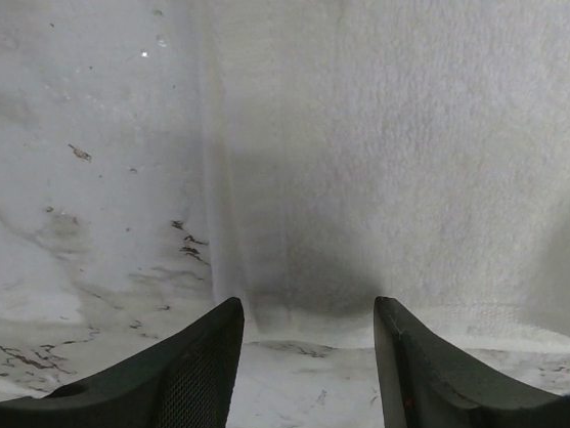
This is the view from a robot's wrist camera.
1. L/R offset to the white towel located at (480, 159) from the tips?
A. right 54 millimeters
B. left 54 millimeters
A
2. How deep is the white towel relative to the fingertips, in the gripper's pointing direction?
A. 3 millimeters
B. 13 millimeters
C. 26 millimeters
D. 6 millimeters
C
